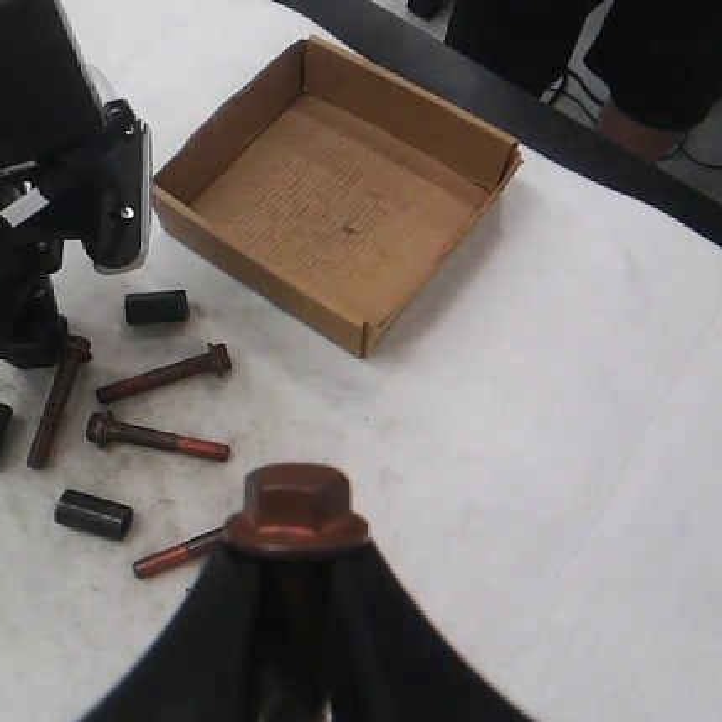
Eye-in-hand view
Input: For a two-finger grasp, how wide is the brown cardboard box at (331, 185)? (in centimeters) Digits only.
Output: 16.1
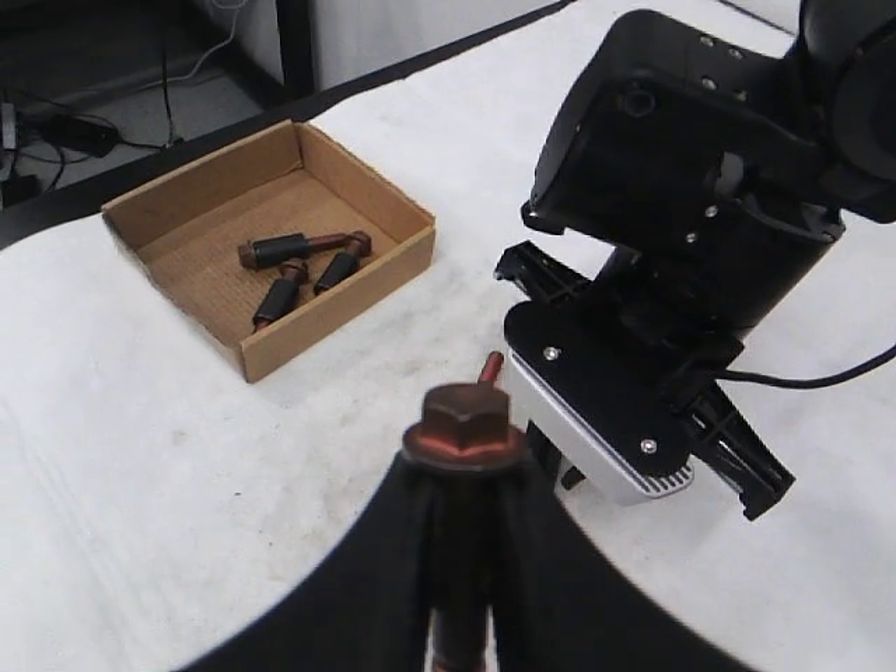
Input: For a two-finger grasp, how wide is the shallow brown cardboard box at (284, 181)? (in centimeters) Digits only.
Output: 16.1
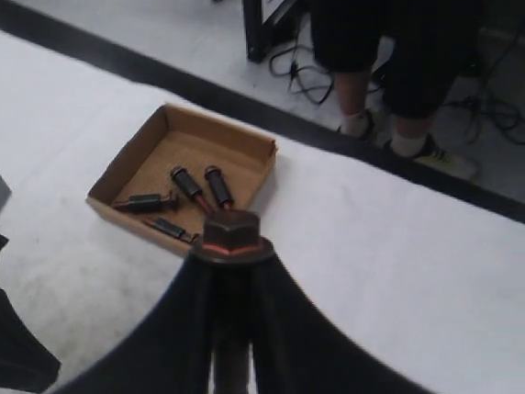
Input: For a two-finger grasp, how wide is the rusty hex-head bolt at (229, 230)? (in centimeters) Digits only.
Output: 1.4
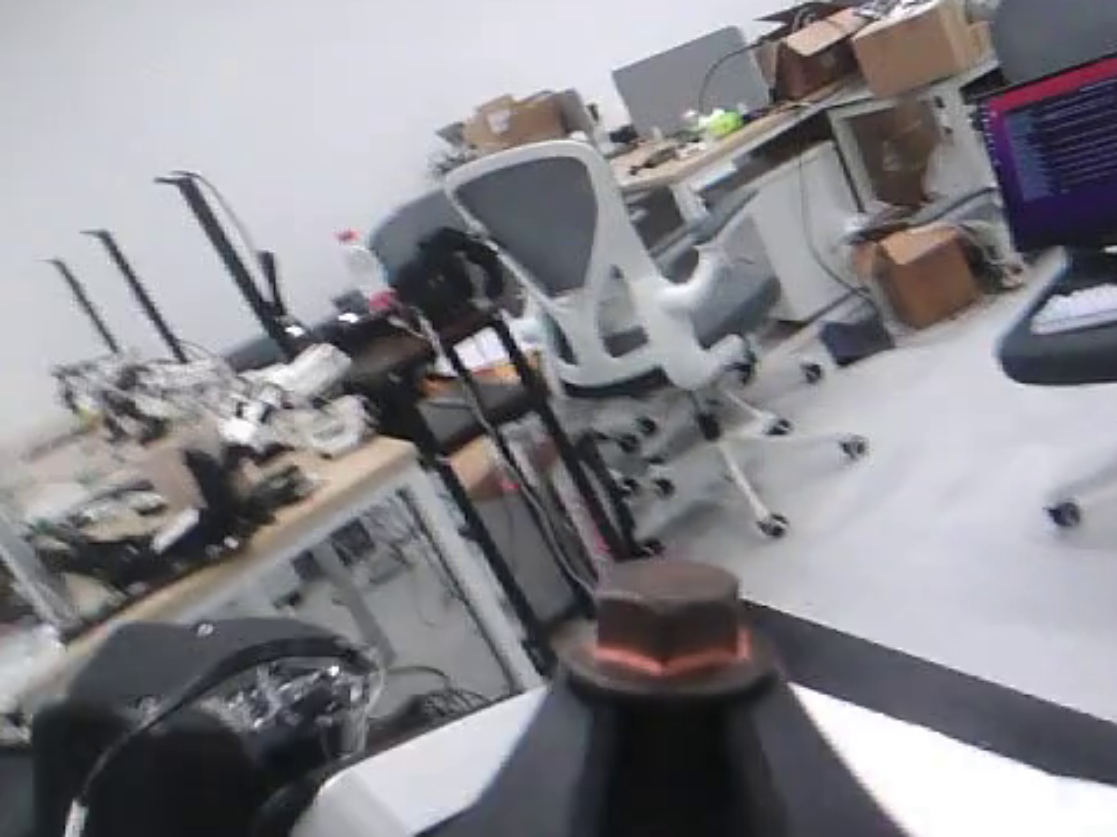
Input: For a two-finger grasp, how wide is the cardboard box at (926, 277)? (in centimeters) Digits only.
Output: 24.9
